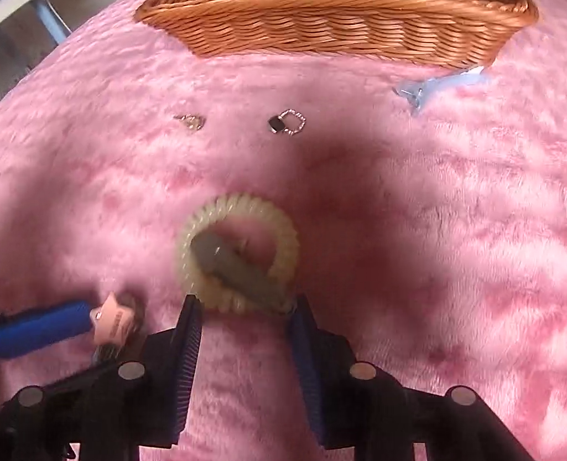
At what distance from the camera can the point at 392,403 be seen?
0.068 m

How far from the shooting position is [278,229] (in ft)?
0.479

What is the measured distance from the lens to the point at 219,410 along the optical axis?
0.358 ft

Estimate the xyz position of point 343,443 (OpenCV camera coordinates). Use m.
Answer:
(0.014, 0.046, 0.063)

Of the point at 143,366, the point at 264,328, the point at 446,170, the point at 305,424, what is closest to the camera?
the point at 143,366

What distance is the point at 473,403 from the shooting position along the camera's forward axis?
65 millimetres

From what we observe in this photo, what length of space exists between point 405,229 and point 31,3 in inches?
53.64

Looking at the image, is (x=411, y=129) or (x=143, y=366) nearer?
(x=143, y=366)

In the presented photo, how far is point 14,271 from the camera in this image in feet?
0.537

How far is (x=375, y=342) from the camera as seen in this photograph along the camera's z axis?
0.115 meters

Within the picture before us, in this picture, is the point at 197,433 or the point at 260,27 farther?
the point at 260,27

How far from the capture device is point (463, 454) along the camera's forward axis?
0.168 feet

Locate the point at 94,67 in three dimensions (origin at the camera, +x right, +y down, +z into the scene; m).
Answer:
(-0.207, -0.185, 0.308)

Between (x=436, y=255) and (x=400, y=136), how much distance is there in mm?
70

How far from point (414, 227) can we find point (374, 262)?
0.079ft

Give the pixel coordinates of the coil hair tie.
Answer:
[238,248]

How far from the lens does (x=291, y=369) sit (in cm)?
11.5

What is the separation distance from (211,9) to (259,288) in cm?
17.6
